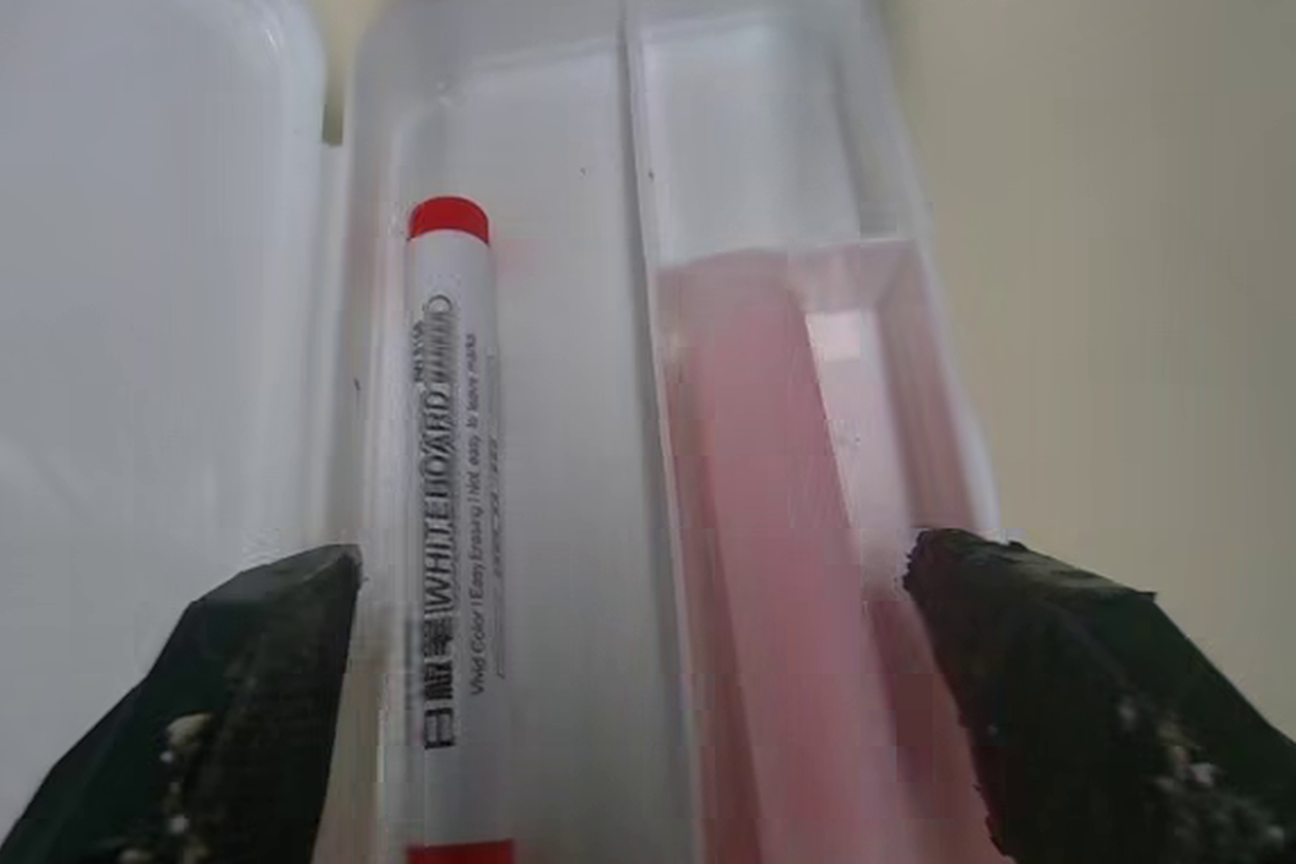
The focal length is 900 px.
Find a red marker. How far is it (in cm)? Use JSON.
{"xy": [461, 860], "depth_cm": 10.5}
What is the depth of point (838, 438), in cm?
12.3
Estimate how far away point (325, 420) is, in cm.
13.1
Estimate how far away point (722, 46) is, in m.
0.151
